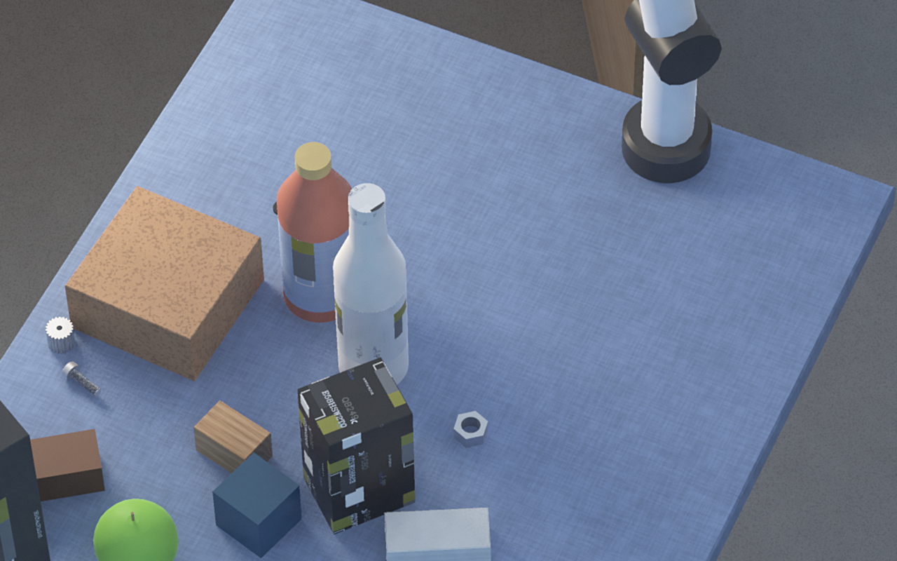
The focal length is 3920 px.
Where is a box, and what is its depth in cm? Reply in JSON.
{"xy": [357, 445], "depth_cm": 315.8}
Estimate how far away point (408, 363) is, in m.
3.344
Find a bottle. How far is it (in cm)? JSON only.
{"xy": [371, 288], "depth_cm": 321.6}
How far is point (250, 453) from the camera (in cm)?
325.2
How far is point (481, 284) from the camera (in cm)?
339.8
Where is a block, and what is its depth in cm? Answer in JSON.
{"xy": [67, 465], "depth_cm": 324.8}
